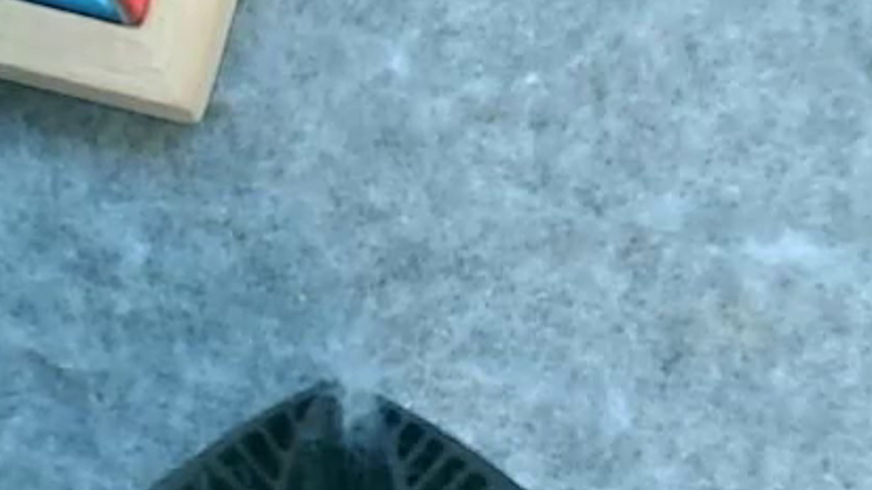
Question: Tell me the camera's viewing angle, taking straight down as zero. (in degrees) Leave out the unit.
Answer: 8

